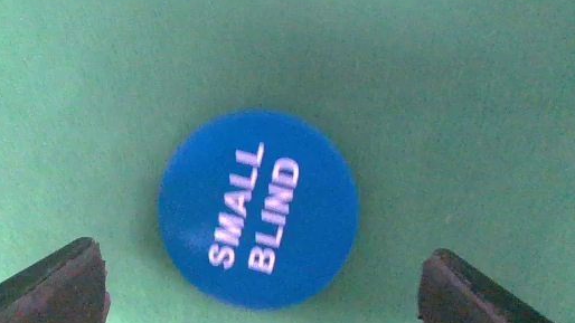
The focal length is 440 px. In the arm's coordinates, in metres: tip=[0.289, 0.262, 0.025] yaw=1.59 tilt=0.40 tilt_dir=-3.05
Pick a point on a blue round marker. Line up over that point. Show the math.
Blue round marker: pixel (257, 205)
Spot straight below the gripper: (268, 253)
Gap right in the image ≈ -0.003 m
Gap up in the image ≈ 0.012 m
Image right, in the arm's axes = (cos(yaw), sin(yaw)) = (cos(1.59), sin(1.59)) = (-0.019, 1.000)
Image up, in the arm's axes = (-sin(yaw), cos(yaw)) = (-1.000, -0.019)
Move = gap right · image right + gap up · image up = -0.003 · (-0.019, 1.000) + 0.012 · (-1.000, -0.019) = (-0.012, -0.003) m
Goal = tip + move = (0.289, 0.262) + (-0.012, -0.003) = (0.277, 0.259) m
Distance to move = √((-0.012)² + (-0.003)²) = 0.012 m
Already lined up (within 0.02 m)? 0.012 < 0.02, so yes
